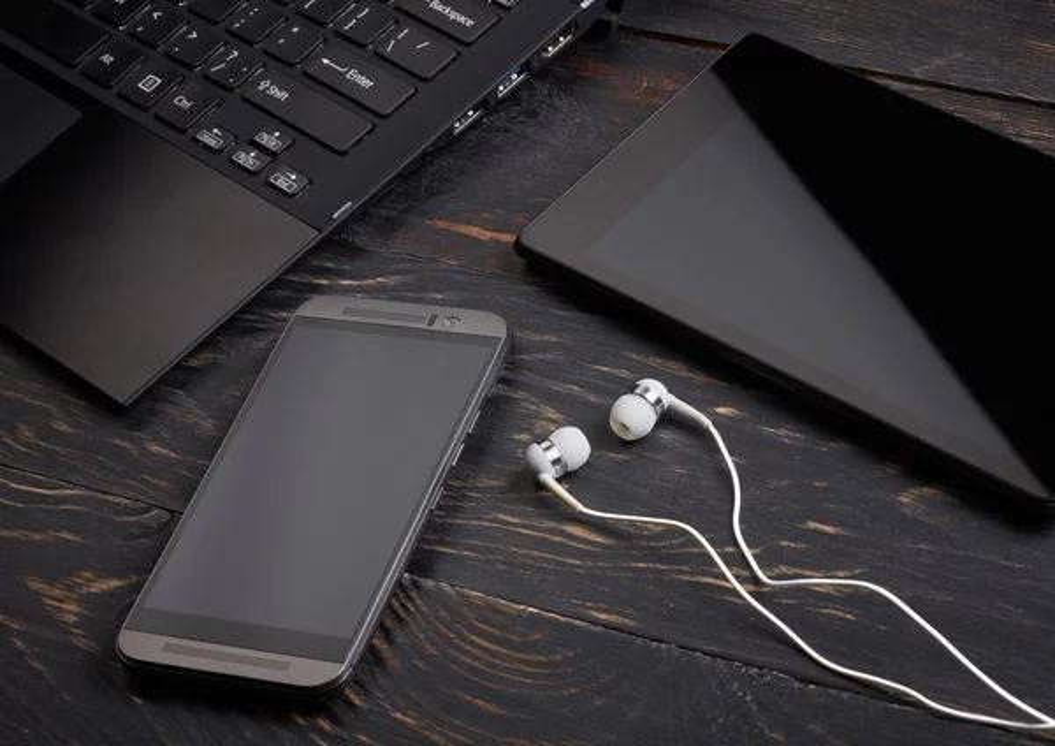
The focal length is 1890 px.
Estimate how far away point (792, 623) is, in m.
0.569
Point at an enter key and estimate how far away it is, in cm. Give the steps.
Position in the image: (361, 81)
Edge pixels: (315, 60), (405, 101)
Apparent span = √((405 − 315)² + (101 − 60)²) = 99 px
Actual span ≈ 3.5 cm
Distance = focal length × actual span ÷ apparent span = 1890 × 3.5 ÷ 99 = 66.8 cm
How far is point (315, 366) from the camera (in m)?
0.629
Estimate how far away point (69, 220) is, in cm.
67.2
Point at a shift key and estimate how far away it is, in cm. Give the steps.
Position in the image: (306, 109)
Edge pixels: (250, 81), (361, 138)
Apparent span = √((361 − 250)² + (138 − 81)²) = 125 px
Actual span ≈ 4.4 cm
Distance = focal length × actual span ÷ apparent span = 1890 × 4.4 ÷ 125 = 66.5 cm
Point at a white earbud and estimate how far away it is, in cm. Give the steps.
Position in the image: (558, 453)
Edge pixels: (528, 465), (588, 440)
Apparent span = √((588 − 528)² + (465 − 440)²) = 65 px
Actual span ≈ 2.1 cm
Distance = focal length × actual span ÷ apparent span = 1890 × 2.1 ÷ 65 = 61.1 cm
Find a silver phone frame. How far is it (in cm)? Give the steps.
Position in the image: (296, 665)
Edge pixels: (218, 672), (458, 310)
Apparent span = √((458 − 218)² + (672 − 310)²) = 434 px
Actual span ≈ 13.1 cm
Distance = focal length × actual span ÷ apparent span = 1890 × 13.1 ÷ 434 = 57.0 cm
